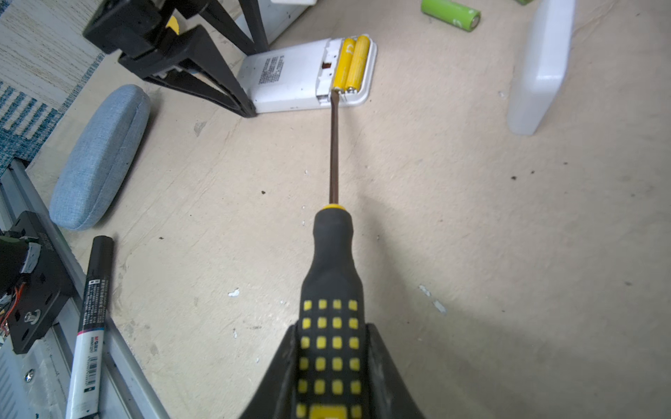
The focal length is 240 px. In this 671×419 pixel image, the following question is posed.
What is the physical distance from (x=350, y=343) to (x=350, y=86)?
0.15m

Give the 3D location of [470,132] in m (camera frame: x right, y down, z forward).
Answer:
(0.078, -0.042, 0.139)

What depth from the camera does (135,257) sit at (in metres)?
0.22

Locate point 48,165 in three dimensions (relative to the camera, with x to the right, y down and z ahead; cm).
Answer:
(-44.4, -6.4, 35.9)

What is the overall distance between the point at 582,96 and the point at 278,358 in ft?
0.59

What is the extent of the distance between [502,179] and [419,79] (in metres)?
0.08

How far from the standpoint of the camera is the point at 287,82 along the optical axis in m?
0.18

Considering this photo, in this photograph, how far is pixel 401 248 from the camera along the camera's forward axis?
13.3 centimetres

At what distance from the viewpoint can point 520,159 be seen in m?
0.13

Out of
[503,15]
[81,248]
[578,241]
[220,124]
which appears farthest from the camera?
[81,248]

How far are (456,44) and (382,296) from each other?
162 millimetres

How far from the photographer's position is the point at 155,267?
0.20m

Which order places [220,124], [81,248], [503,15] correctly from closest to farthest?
[503,15]
[220,124]
[81,248]

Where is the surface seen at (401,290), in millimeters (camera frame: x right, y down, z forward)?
(35, 40, 127)

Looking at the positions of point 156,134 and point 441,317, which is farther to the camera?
point 156,134

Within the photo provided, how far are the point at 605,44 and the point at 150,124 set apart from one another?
39.5cm

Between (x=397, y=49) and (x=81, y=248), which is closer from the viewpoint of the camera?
(x=397, y=49)

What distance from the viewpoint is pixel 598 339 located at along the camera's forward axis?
96 millimetres

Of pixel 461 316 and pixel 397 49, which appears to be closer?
pixel 461 316

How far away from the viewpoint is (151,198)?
23.3 cm

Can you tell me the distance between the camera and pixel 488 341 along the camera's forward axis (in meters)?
0.11

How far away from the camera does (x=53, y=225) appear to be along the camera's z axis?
296mm

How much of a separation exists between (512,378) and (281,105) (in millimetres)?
207
